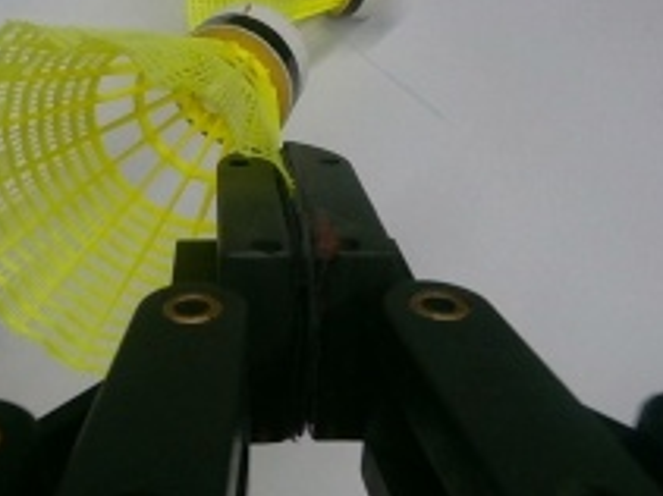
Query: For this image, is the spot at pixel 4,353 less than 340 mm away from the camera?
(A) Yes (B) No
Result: A
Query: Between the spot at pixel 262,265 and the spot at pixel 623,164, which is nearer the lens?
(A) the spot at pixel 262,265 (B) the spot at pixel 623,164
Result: A
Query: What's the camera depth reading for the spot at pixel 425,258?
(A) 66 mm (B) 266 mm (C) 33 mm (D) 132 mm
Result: B
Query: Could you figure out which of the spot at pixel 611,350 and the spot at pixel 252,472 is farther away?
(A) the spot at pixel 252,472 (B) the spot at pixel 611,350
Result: B
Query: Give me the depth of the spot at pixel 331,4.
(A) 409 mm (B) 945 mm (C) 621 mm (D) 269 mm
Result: D
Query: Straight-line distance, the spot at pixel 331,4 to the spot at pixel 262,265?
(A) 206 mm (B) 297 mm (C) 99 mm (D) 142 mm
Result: A
